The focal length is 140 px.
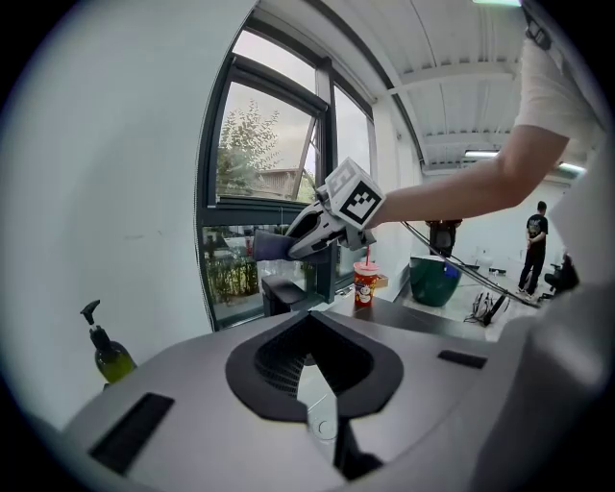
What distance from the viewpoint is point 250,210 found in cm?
61.0

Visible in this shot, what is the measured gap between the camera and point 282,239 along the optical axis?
0.895ft

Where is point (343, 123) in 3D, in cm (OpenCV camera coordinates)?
(34.6, -117.9, 118.6)

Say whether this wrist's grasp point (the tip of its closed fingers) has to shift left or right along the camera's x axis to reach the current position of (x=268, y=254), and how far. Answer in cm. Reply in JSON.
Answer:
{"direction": "left", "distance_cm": 8.2}

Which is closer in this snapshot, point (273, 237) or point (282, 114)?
point (273, 237)

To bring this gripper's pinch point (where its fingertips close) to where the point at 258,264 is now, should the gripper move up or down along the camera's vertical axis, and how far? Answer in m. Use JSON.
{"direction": "down", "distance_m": 0.086}

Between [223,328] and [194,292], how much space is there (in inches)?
21.09

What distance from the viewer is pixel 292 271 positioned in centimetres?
102.5

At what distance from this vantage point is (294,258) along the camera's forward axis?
0.278 meters

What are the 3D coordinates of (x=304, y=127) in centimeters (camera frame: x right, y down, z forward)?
(-3.1, -79.5, 85.2)

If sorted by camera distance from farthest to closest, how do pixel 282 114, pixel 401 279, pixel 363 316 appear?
1. pixel 401 279
2. pixel 282 114
3. pixel 363 316

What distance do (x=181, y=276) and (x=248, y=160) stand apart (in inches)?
24.47

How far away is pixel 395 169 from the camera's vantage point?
1.273m

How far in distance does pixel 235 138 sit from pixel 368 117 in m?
1.861

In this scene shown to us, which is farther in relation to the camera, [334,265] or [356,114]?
[356,114]

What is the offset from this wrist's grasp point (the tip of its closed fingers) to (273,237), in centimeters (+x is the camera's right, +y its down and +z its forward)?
(-7.4, -6.1, 15.8)

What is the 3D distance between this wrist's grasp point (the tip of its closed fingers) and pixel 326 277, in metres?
0.941

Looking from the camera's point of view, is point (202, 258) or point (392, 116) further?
point (392, 116)

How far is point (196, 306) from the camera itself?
288 mm

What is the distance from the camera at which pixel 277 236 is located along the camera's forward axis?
0.272 meters

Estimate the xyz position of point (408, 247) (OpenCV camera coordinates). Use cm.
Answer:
(159.6, 8.9, 204.8)

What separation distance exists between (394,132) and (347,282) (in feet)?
5.661

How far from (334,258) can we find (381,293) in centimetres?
60.6

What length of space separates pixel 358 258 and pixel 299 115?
158.6cm

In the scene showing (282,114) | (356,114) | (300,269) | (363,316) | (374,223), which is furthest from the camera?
(356,114)

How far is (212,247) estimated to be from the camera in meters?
0.664

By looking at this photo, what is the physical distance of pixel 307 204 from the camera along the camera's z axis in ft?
2.728
